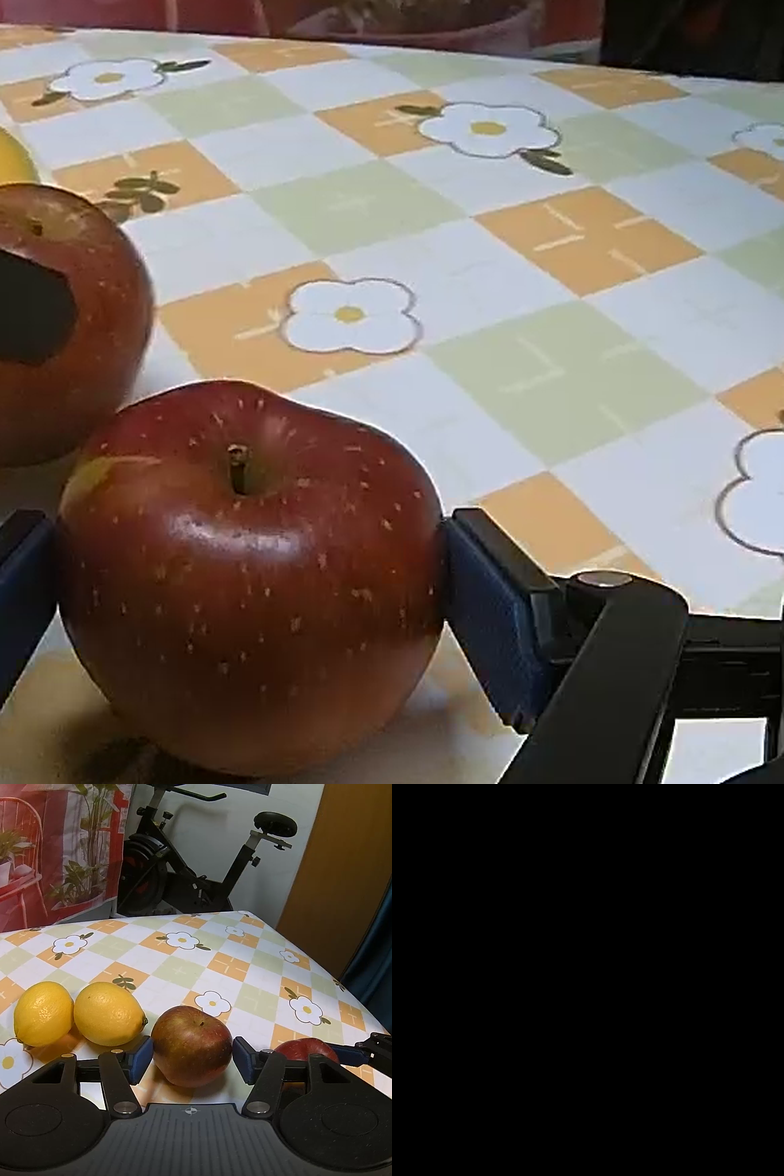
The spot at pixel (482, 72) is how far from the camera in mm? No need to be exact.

445

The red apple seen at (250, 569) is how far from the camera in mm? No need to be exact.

119

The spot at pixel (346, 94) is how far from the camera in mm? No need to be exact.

422

